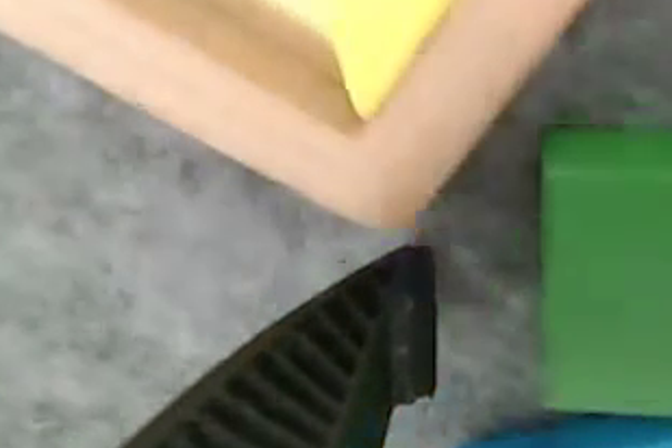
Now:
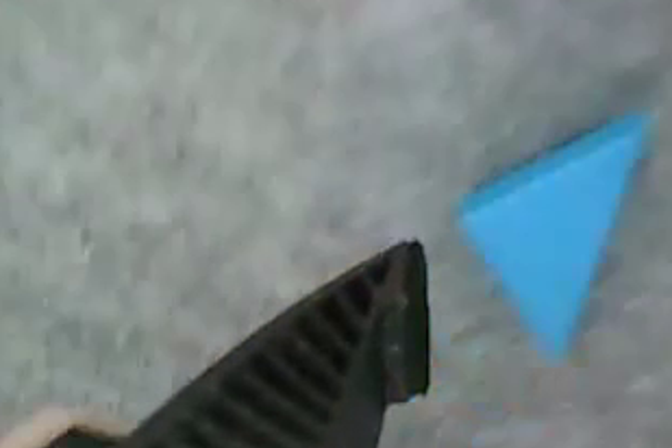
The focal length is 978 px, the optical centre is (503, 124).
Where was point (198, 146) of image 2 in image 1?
[122, 337]
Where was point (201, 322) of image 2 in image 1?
out of view
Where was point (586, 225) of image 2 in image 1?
out of view
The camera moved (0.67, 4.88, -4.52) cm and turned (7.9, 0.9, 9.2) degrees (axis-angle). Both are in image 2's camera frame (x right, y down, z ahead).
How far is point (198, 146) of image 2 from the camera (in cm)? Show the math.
In image 1: (122, 337)
Lens distortion: small
Corrected for the turn = (122, 337) rotated by (-7.9, -0.9, -9.2) degrees = (139, 549)
Disparity in y = 549 - 146 = 403 px
Pixels from centre = 549 - 124 = 425 px
Depth = (focal length * move down - pixels from centre * move ahead) / disparity = (978 * 4.88 - 425 * (-4.52)) / 403 = (4772.64 - (-1921)) / 403 = 6693.64 / 403 = 16.6 cm
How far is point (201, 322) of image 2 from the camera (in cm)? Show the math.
In image 1: out of view, so can't triangulate
Depth by eye ~ 17.9 cm
